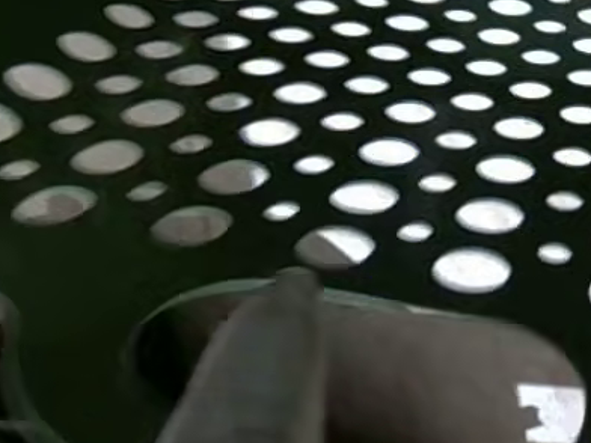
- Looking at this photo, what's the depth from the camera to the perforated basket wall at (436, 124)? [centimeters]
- The depth is 32.8 cm.
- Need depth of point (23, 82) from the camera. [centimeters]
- About 34.8 cm from the camera.
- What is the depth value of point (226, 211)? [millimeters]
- About 289 mm from the camera.
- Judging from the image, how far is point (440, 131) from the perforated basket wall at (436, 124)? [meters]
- approx 0.005 m
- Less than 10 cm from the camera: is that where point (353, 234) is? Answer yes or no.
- no
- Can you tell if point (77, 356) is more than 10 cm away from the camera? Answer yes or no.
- yes
